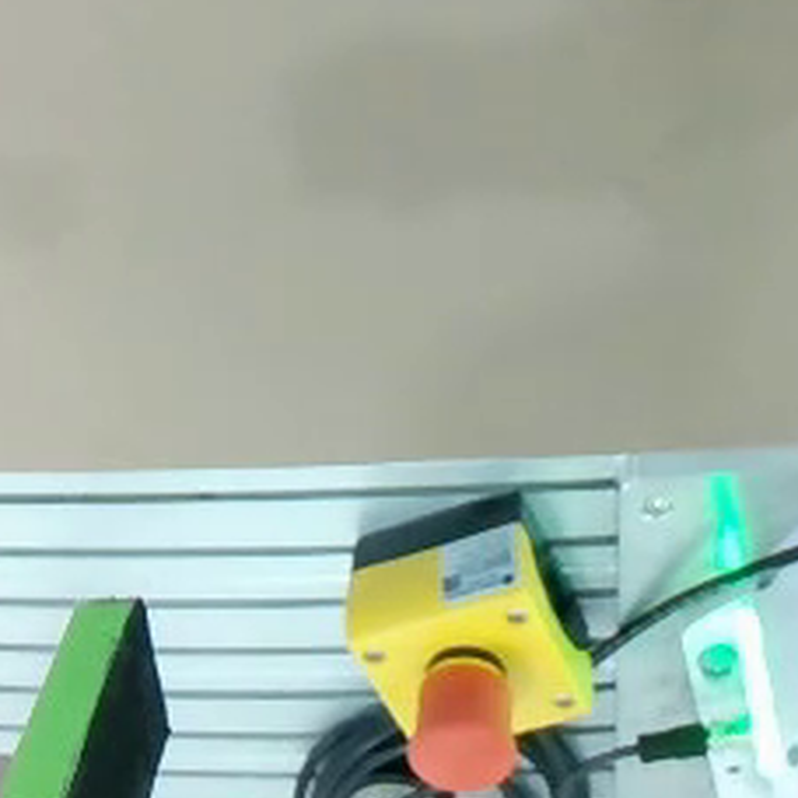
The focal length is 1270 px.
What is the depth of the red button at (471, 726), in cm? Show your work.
Real size ≈ 3.2 cm
Endpoints: (418, 726), (509, 726)
Size in pixels = 509 − 418 = 91 px
Depth = focal length × real size / size in pixels = 1270 × 3.2 / 91 = 44.7 cm
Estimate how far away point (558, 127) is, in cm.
26.3
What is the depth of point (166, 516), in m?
0.497
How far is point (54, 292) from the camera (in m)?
0.284
